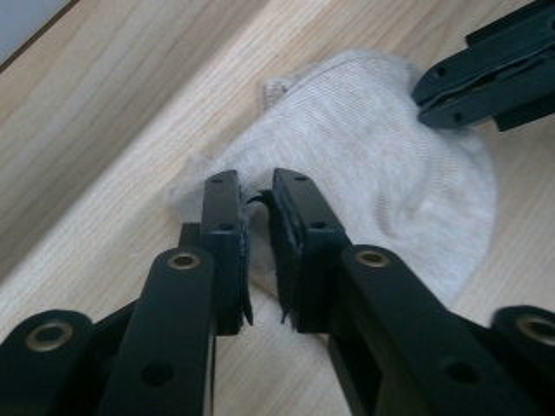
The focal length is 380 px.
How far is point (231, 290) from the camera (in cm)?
7.9
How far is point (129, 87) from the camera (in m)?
0.122
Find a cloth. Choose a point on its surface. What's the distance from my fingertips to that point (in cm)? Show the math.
Where the fingertips would meet: pixel (245, 191), depth: about 10.8 cm
Cloth: pixel (401, 174), depth: about 10.0 cm
Ahead = object depth - fingertip depth = 10.0 - 10.8 = -0.8 cm
Right of the fingertips: about 4.1 cm
Down from the fingertips: about -0.4 cm
Distance = sqrt(ahead^2 + right^2 + down^2) = sqrt((-0.8)^2 + 4.1^2 + (-0.4)^2) = 4.2 cm
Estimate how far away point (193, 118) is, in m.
0.124
